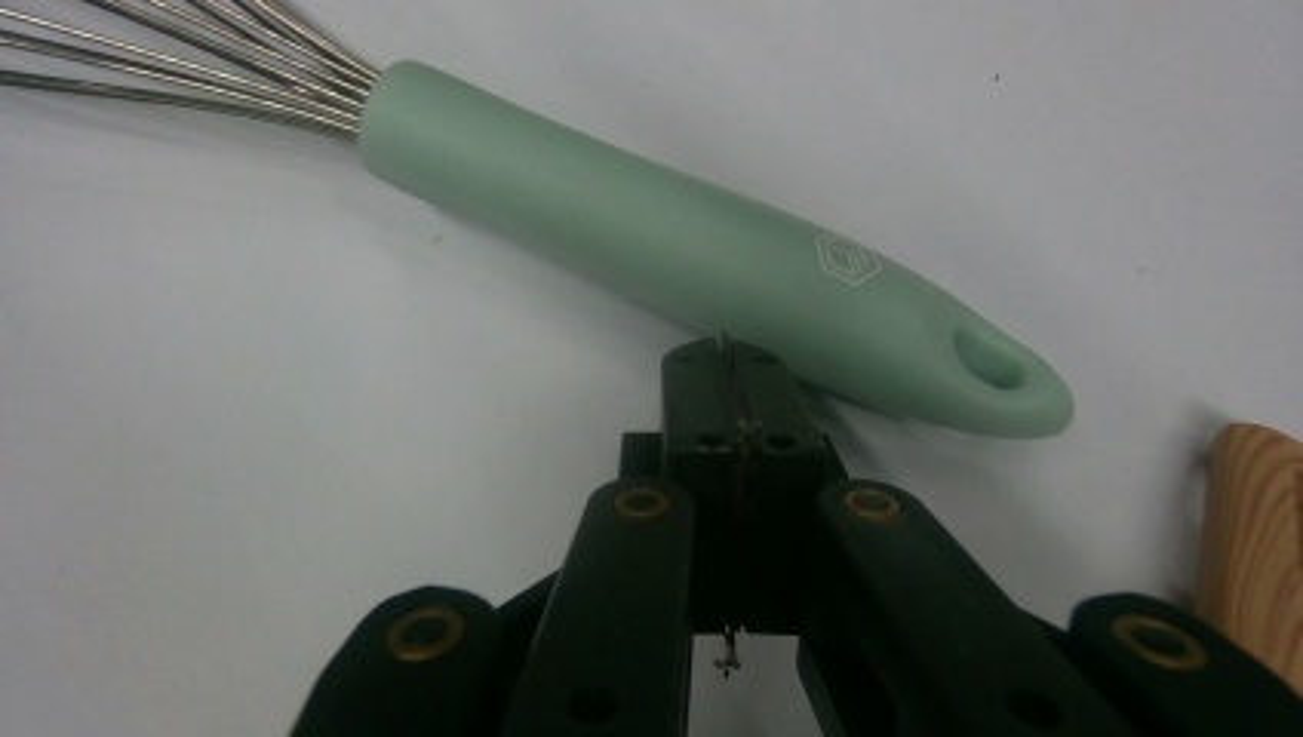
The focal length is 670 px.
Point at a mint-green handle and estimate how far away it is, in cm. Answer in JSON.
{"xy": [736, 268], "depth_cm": 10.6}
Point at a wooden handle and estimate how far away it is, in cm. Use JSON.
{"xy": [1252, 551], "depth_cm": 10.2}
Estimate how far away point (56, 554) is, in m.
0.12
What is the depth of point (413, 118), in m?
0.11
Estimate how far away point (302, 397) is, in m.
0.12
